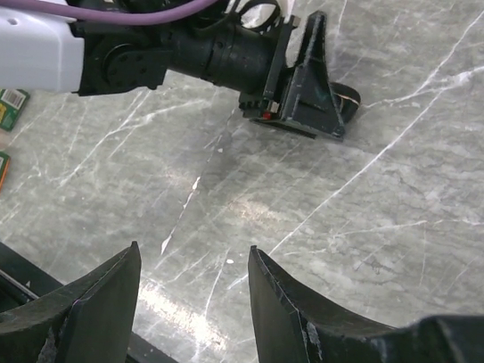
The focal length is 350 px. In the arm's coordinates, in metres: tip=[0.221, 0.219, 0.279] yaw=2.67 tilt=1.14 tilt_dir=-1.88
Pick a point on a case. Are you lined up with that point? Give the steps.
Case: pixel (348, 94)
Spot straight below the gripper: (279, 283)
Error right in the picture ≈ 0.090 m
Error up in the picture ≈ 0.207 m
Picture right, in the arm's axes = (cos(yaw), sin(yaw)) = (cos(2.67), sin(2.67)) = (-0.891, 0.454)
Picture up, in the arm's axes = (-sin(yaw), cos(yaw)) = (-0.454, -0.891)
Move = error right × picture right + error up × picture up = 0.090 × (-0.891, 0.454) + 0.207 × (-0.454, -0.891) = (-0.174, -0.144) m
Goal = tip + move = (0.221, 0.219) + (-0.174, -0.144) = (0.047, 0.075) m
Distance to move = √((-0.174)² + (-0.144)²) = 0.226 m
Lined up (within 0.02 m)? 0.226 ≥ 0.02, so no
